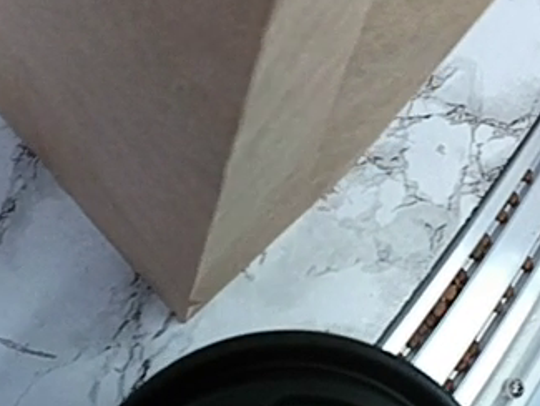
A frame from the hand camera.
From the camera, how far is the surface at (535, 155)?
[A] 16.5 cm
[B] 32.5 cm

[B]

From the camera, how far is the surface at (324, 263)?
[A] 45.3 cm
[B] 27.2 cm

[B]

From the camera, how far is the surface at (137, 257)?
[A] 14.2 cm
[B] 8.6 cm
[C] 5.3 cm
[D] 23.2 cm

[D]

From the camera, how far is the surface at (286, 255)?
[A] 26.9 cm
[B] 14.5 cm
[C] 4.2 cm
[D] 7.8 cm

[A]

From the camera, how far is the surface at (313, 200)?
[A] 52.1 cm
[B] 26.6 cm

[B]

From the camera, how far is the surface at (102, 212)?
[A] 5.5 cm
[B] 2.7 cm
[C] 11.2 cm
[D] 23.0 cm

[D]

